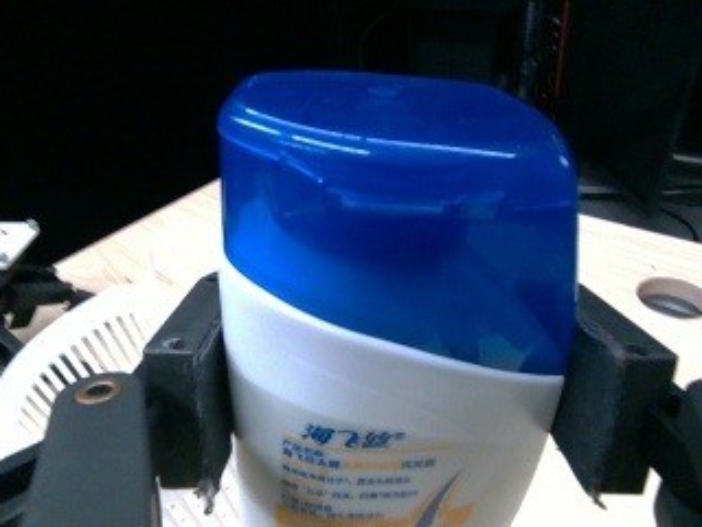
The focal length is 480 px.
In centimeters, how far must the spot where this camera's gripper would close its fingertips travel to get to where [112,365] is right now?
27.7

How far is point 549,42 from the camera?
5.285 feet

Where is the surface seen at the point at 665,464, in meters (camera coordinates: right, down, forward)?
(0.044, 0.028, 0.067)

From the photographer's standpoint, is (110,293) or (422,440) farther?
(110,293)

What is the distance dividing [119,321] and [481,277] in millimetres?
319

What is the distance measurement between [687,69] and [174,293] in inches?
51.43

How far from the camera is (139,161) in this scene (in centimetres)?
103.8

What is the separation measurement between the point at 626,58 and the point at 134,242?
145.8 cm

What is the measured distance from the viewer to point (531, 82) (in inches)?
61.34

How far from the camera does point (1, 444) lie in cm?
23.6

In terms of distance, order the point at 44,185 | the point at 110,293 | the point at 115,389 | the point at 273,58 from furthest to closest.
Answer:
1. the point at 273,58
2. the point at 44,185
3. the point at 110,293
4. the point at 115,389

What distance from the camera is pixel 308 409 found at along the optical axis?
0.222 feet

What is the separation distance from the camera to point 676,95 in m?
1.20

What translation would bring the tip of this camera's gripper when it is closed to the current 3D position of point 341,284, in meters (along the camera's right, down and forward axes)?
(-0.007, -0.004, -0.053)

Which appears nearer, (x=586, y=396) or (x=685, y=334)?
(x=586, y=396)

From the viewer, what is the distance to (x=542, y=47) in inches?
63.86

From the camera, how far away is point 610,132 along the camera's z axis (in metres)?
1.50

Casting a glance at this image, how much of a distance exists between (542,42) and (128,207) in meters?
1.42

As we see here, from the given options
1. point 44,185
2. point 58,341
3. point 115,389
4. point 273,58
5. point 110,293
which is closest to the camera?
point 115,389

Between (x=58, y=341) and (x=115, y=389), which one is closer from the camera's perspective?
(x=115, y=389)

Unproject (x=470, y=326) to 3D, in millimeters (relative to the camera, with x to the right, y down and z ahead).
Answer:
(16, 8, 63)

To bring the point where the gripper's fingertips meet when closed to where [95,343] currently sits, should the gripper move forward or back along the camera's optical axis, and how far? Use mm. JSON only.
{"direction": "forward", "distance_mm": 200}

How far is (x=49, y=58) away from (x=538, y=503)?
1.01m

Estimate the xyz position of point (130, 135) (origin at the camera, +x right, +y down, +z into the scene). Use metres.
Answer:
(-0.472, -0.275, 1.004)

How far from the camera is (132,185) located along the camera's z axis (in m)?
1.04

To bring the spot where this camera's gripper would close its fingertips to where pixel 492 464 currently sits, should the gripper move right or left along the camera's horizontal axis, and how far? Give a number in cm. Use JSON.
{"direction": "right", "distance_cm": 1.7}

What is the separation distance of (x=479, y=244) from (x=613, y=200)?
1783mm
